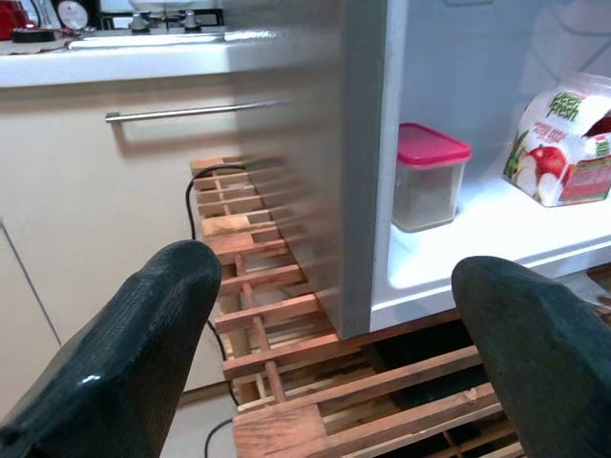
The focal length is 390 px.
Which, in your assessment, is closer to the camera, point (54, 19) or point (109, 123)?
point (109, 123)

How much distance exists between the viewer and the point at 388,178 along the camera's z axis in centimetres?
22.0

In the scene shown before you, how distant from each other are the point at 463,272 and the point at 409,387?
0.195 m

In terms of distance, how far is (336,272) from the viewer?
24.3 centimetres

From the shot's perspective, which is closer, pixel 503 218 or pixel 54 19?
pixel 503 218

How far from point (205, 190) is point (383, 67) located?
39.6 centimetres

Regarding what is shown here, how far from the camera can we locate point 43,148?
0.525 m

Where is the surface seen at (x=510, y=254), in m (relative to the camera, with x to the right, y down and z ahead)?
(0.154, 0.016, 0.294)

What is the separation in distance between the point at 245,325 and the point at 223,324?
0.054 feet

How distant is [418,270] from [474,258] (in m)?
0.192

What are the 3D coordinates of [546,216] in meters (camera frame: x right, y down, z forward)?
(0.207, -0.015, 0.334)

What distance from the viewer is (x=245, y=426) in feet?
0.710

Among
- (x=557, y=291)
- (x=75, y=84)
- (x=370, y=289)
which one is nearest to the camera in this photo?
(x=557, y=291)

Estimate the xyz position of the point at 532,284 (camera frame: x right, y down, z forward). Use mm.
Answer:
(43, 10, 74)

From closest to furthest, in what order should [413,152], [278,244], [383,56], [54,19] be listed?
1. [383,56]
2. [413,152]
3. [278,244]
4. [54,19]

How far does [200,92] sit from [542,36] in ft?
1.429

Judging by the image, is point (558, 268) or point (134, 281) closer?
point (134, 281)

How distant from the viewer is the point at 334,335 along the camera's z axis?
274 mm

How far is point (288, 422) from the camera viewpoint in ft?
0.713

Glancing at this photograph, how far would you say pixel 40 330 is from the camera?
0.655m

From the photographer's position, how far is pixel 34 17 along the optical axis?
2.605ft

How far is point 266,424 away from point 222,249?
0.190 m

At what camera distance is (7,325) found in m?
0.635
